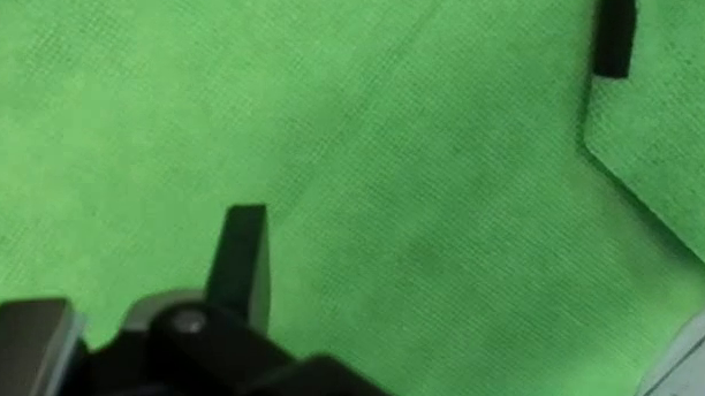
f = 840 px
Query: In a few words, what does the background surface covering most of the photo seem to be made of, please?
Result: Textured fabric, it seems.
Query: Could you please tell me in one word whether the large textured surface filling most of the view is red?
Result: Green.
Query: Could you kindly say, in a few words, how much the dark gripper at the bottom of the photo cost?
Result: Can't tell from the photo.
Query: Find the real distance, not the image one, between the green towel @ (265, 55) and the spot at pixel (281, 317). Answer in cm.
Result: 8.8 centimeters
